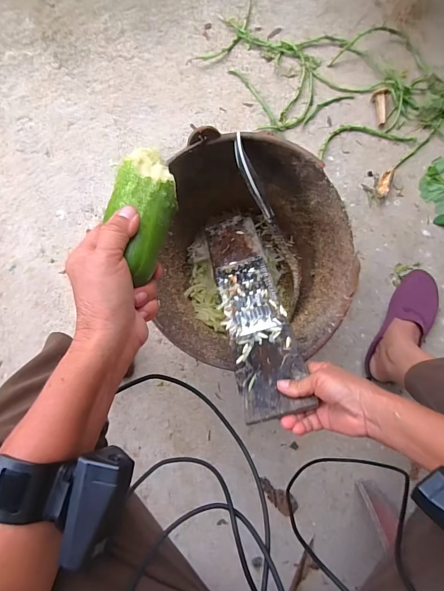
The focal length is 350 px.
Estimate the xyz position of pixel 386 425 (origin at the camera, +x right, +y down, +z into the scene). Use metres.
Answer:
(0.154, 0.121, 0.325)

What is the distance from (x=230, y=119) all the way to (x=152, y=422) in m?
0.64

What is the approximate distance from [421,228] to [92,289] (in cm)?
67.7

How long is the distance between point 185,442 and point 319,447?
0.872 feet

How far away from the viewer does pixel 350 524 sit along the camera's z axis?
2.192 feet

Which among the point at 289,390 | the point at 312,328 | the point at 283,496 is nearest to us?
the point at 289,390

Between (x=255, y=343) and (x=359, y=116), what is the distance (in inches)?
21.77

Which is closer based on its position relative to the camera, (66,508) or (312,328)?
(66,508)

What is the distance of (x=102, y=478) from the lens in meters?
0.22

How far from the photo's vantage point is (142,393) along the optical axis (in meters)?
0.71

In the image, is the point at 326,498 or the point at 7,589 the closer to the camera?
the point at 7,589

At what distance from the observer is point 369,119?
0.71 metres

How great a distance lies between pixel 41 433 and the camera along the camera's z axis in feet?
0.76

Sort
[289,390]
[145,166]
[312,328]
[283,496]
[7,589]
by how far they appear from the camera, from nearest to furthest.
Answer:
[7,589]
[145,166]
[289,390]
[312,328]
[283,496]

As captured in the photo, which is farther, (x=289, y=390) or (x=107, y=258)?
(x=289, y=390)

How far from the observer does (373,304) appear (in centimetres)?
69.7

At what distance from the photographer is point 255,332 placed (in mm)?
457

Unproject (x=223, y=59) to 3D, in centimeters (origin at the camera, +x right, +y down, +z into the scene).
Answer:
(0.4, -49.0, 72.2)

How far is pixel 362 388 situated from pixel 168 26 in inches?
31.54

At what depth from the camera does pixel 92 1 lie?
73.5cm

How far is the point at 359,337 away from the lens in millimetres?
695

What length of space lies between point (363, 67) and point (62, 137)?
0.63 m

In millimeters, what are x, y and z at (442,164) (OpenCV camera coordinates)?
(441, -264, 697)
